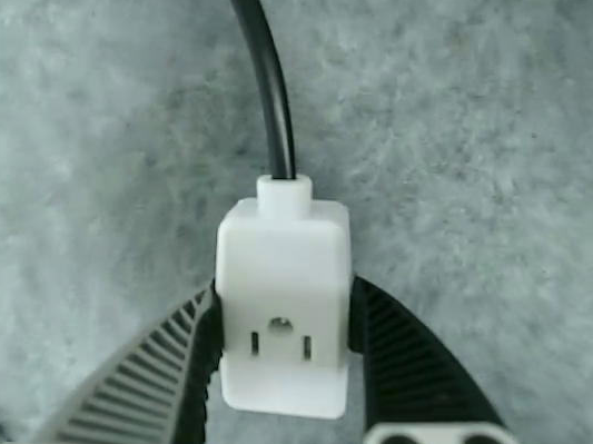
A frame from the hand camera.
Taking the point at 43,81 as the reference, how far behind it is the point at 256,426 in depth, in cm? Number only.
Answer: 2.4
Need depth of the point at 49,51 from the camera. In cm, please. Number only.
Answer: 13.7
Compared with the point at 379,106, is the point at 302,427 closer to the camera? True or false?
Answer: false
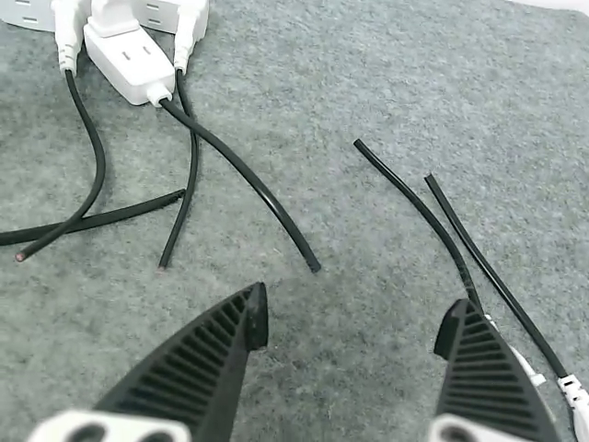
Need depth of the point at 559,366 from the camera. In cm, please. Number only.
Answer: 20.4
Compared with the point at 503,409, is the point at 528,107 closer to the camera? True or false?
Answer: false
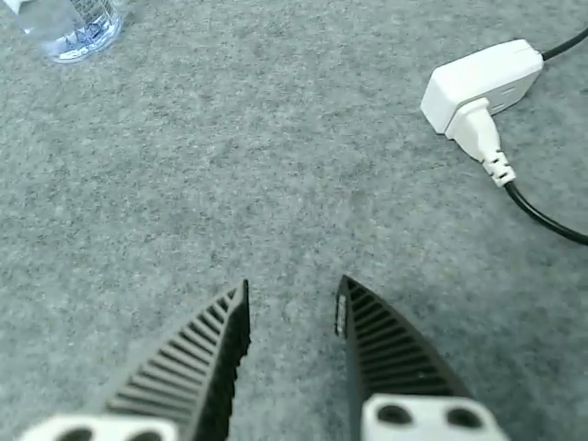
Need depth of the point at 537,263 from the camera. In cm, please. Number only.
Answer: 17.9
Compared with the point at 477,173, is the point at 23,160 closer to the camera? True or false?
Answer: false
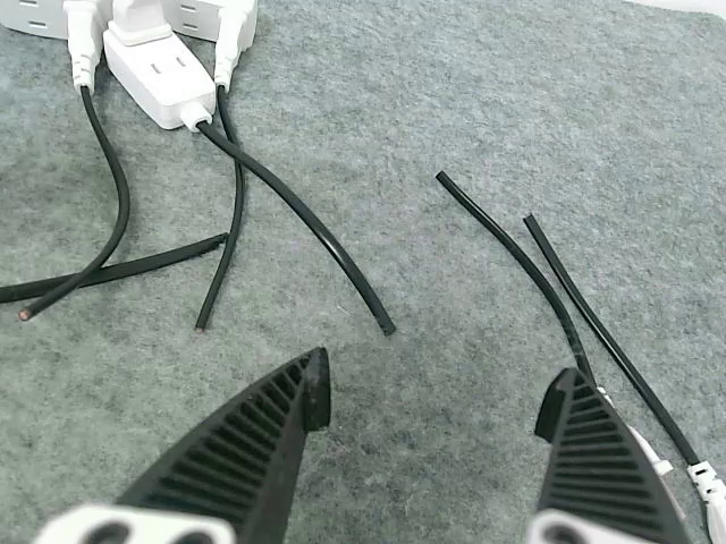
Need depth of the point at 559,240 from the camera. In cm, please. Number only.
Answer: 24.7
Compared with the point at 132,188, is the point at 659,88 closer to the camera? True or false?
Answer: false
